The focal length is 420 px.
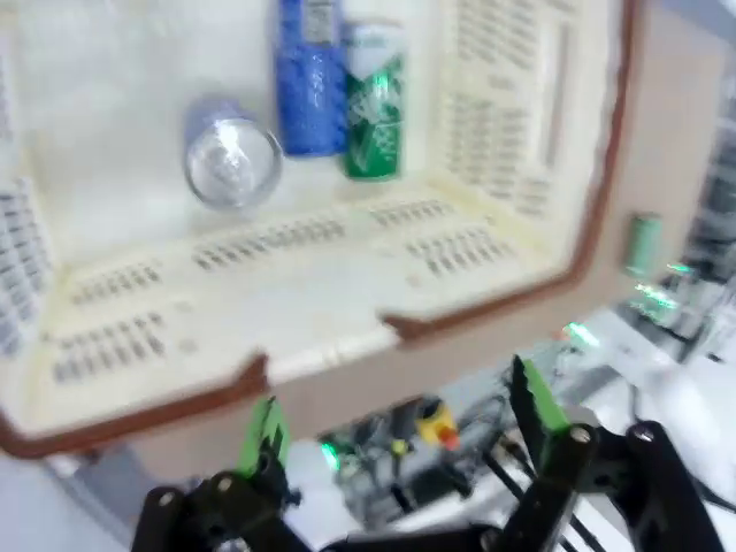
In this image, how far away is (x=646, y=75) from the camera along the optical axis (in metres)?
0.476

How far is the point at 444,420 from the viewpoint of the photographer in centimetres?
85.4

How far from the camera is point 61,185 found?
26.3 centimetres

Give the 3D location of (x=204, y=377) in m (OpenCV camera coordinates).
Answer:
(-0.084, 0.049, 0.198)

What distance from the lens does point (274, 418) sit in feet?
0.421

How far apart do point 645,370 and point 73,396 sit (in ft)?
3.402

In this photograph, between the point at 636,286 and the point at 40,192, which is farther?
the point at 636,286

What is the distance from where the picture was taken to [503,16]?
25.9 cm

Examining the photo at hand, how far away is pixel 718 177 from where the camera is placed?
189.7 cm

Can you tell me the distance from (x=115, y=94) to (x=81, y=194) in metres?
0.085

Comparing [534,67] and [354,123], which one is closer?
[534,67]

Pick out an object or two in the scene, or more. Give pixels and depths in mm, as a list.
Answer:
- stowed green can (375, 108): 305 mm

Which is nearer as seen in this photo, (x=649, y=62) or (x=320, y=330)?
(x=320, y=330)

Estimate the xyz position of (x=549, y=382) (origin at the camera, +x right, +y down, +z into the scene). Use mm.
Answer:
(519, 287, 1099)

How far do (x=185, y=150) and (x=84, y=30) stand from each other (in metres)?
0.132

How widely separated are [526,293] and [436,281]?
0.197ft

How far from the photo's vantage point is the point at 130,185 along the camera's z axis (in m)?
0.293

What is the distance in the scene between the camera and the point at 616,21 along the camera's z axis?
0.578 feet
